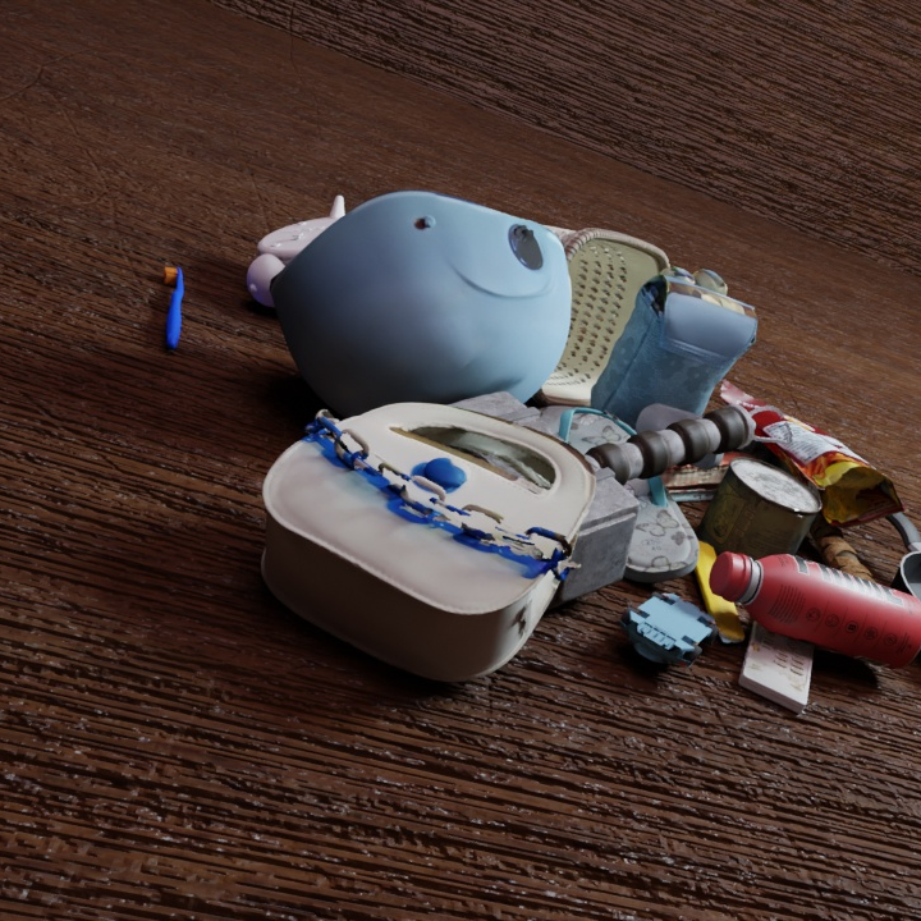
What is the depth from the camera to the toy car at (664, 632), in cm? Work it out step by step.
Opposite edges: (623, 627), (716, 627)
Real span across the line of sight ≈ 6.7 cm
Span in the image = 716 − 623 = 93 px
Focal length ≈ 1170 px
Depth = focal length × real span ÷ span in the image = 1170 × 6.7 ÷ 93 = 84.3 cm
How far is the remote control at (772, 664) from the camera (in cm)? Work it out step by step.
Opposite edges: (744, 657), (810, 682)
Real span across the line of sight ≈ 5.5 cm
Span in the image = √((810 − 744)² + (682 − 657)²) = 71 px
Depth = focal length × real span ÷ span in the image = 1170 × 5.5 ÷ 71 = 90.6 cm
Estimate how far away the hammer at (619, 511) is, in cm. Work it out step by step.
Opposite edges: (457, 407), (738, 409)
Real span across the line of sight ≈ 22.7 cm
Span in the image = √((738 − 457)² + (409 − 407)²) = 281 px
Depth = focal length × real span ÷ span in the image = 1170 × 22.7 ÷ 281 = 94.5 cm
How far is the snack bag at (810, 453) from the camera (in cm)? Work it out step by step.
Opposite edges: (721, 384), (886, 516)
Real span across the line of sight ≈ 21.2 cm
Span in the image = √((886 − 721)² + (516 − 384)²) = 211 px
Depth = focal length × real span ÷ span in the image = 1170 × 21.2 ÷ 211 = 117.6 cm
